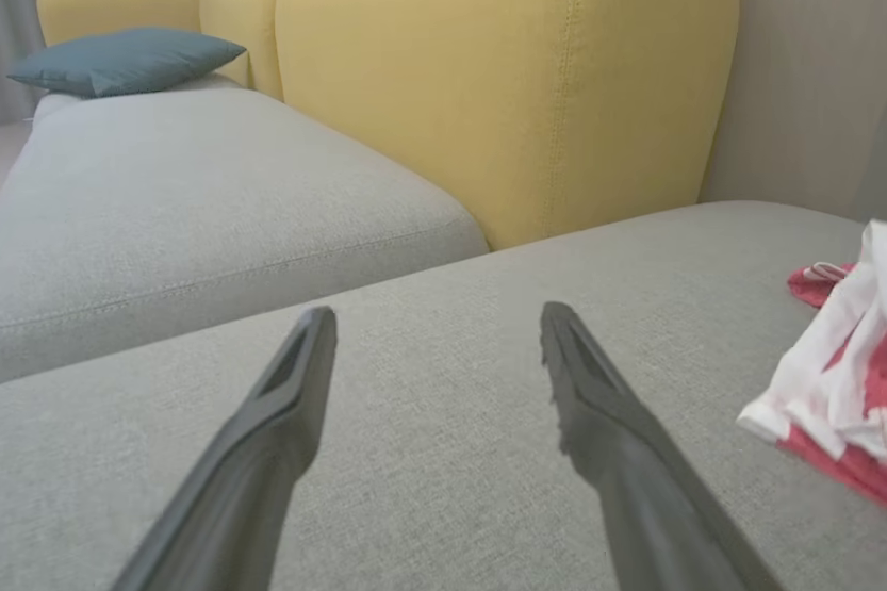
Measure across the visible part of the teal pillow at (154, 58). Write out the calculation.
Real size: about 66.0 cm
Edge pixels: (8, 73), (244, 50)
Apparent size = sqrt((244 - 8)^2 + (73 - 50)^2) = 237 px
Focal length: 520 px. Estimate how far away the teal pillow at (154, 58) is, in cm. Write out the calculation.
Distance from the camera = focal length * real size / apparent size = 520 * 66.0 / 237 = 144.8 cm
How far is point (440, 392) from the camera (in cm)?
26.7
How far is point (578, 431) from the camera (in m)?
0.082
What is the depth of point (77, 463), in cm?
23.0
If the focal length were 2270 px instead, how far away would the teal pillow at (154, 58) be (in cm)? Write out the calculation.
Distance from the camera = focal length * real size / apparent size = 2270 * 66.0 / 237 = 632.2 cm
